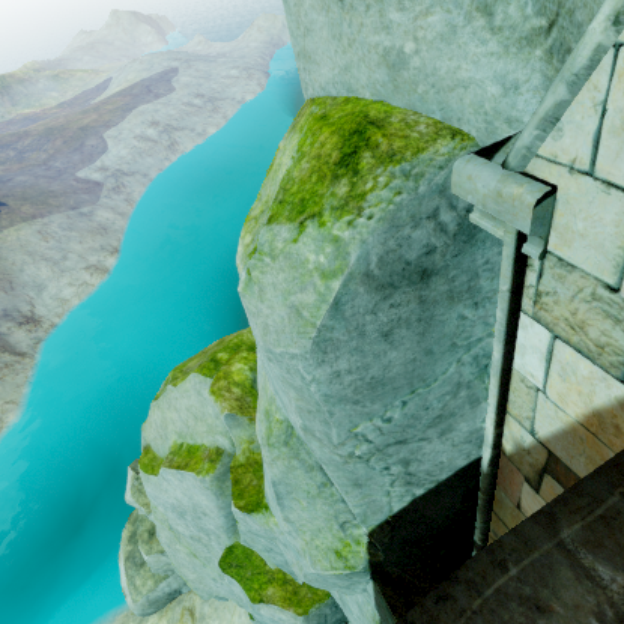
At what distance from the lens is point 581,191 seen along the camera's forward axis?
1824 millimetres

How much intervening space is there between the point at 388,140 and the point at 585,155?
133 centimetres

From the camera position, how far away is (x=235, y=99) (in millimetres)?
48246

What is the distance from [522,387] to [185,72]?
57622 mm

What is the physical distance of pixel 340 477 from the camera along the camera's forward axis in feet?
14.7

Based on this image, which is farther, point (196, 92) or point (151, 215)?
point (196, 92)

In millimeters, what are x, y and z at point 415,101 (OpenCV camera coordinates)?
(615, -1287, 2963)

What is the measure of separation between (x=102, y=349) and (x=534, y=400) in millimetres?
26029

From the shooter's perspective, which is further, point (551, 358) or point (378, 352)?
point (378, 352)

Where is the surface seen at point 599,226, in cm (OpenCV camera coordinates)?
(100, -31, 183)

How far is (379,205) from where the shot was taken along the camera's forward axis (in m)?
2.83

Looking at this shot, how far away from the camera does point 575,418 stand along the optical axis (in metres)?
2.47

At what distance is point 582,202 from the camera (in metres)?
1.84

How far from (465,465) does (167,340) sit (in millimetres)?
23151

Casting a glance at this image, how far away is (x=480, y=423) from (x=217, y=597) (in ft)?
37.3

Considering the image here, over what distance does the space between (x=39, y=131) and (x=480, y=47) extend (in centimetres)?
5173

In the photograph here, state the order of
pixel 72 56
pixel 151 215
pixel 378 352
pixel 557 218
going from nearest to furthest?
1. pixel 557 218
2. pixel 378 352
3. pixel 151 215
4. pixel 72 56

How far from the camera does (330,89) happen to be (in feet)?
11.3

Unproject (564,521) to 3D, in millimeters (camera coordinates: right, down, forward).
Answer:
(521, 436, 1109)

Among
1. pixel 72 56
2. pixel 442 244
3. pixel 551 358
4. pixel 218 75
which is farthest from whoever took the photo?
pixel 72 56

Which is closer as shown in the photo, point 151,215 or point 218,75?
point 151,215

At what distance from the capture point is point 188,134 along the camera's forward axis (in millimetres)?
42760

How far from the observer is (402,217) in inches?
114
